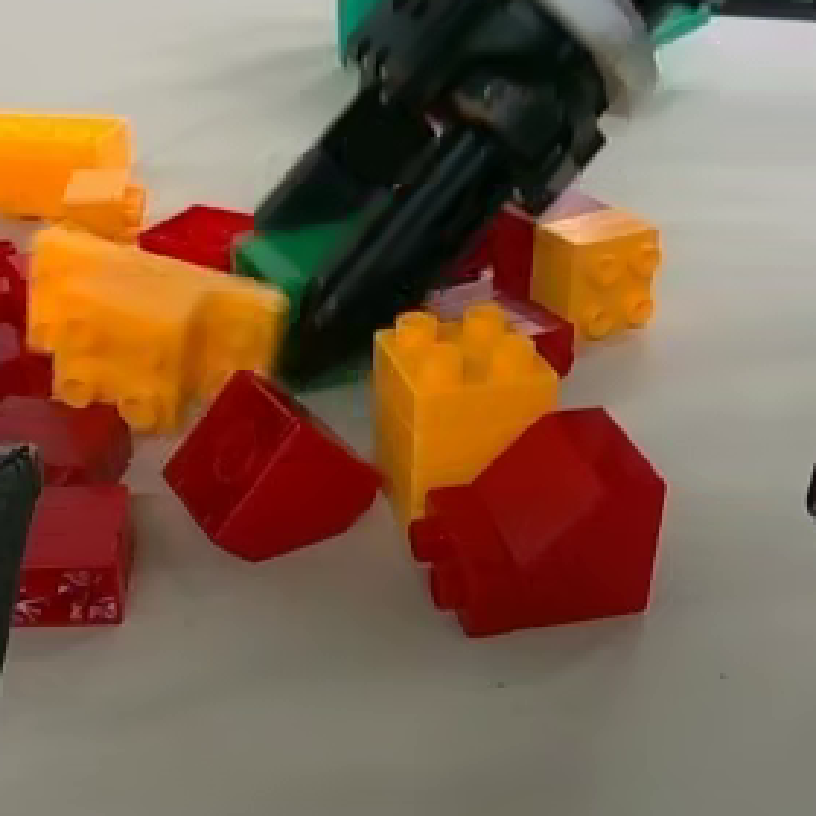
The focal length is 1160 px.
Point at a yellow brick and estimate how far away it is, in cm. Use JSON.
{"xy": [595, 257], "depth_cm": 32.0}
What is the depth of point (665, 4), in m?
0.276
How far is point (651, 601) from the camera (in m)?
0.246
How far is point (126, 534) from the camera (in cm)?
24.2
